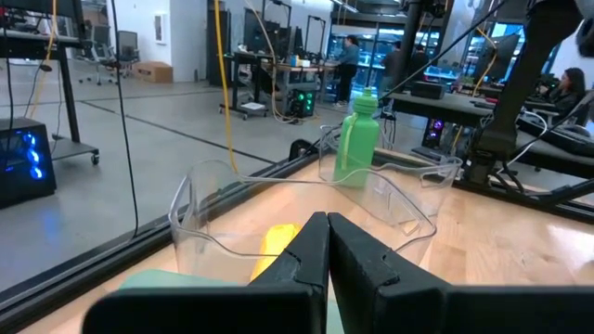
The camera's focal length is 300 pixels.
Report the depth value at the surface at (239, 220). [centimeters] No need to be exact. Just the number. 46
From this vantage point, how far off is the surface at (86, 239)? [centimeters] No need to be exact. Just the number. 157
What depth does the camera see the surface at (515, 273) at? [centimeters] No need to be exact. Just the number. 42
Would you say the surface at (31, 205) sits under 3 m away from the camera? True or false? true
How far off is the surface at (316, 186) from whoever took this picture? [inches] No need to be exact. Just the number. 24
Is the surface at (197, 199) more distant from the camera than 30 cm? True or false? true
